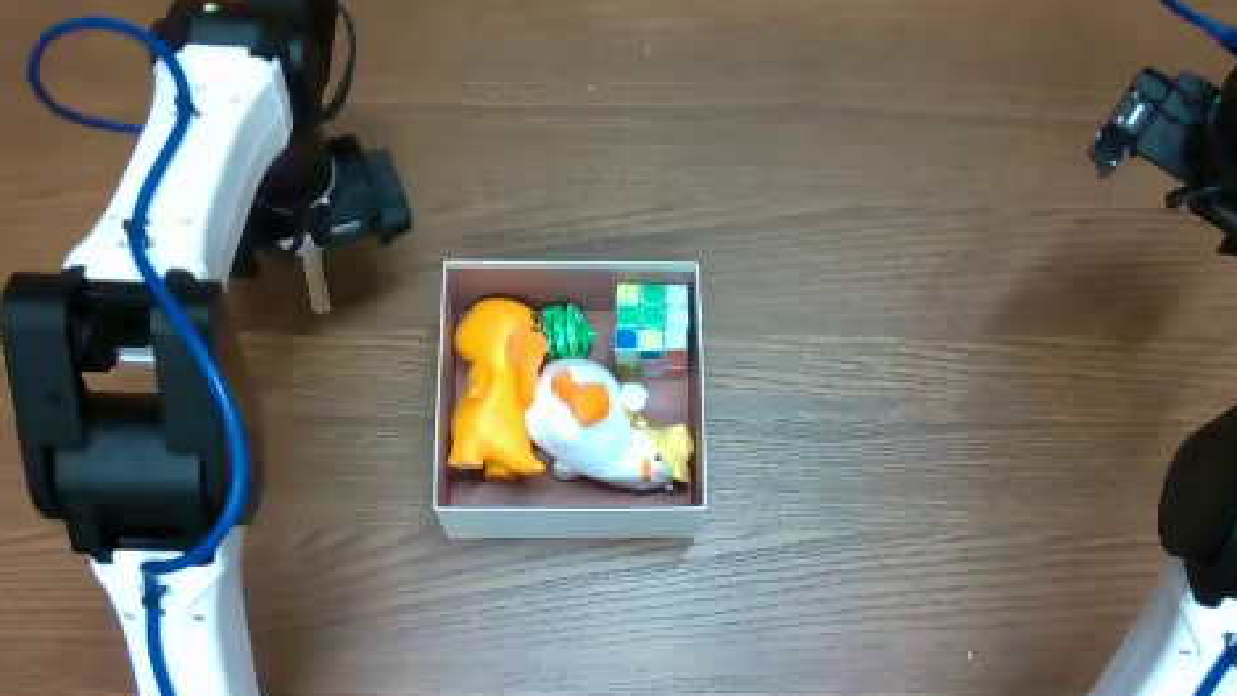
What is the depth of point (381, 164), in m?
0.875
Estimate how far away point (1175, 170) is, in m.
0.743
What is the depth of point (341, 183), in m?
0.837
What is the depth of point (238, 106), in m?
0.616
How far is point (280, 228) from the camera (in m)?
0.822
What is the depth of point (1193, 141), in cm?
73.3
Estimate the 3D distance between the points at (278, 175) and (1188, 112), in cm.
57.1
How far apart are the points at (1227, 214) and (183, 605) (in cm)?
64.5
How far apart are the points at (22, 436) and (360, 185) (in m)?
0.354
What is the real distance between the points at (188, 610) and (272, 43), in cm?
30.0
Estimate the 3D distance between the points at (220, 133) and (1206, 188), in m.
0.576
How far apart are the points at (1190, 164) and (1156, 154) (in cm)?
2.1
